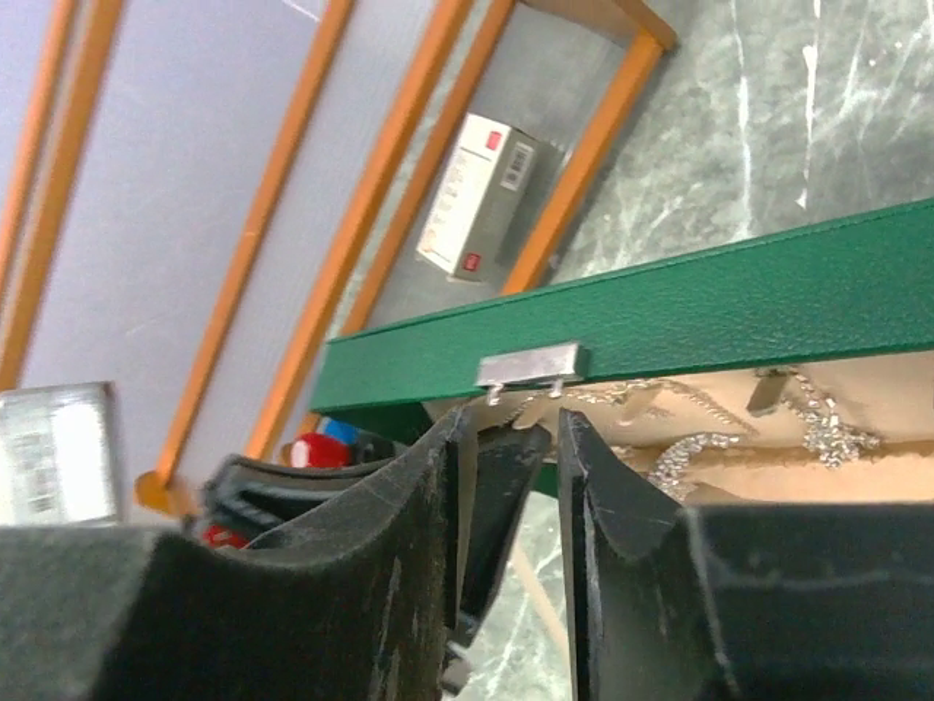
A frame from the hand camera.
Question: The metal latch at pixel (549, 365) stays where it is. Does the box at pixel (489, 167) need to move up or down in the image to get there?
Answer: Down.

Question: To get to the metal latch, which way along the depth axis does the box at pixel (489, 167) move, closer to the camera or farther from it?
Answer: Closer.

